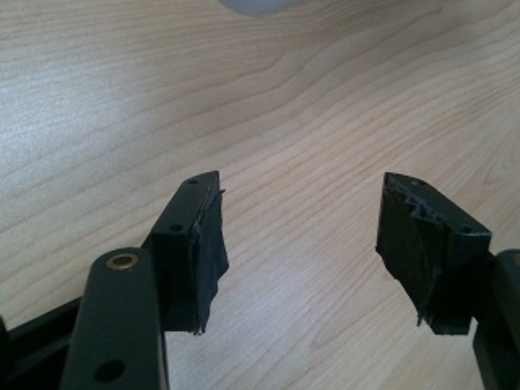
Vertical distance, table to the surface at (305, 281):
0.0 centimeters.
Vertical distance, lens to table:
13.6 centimeters.
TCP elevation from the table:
4.6 centimeters.
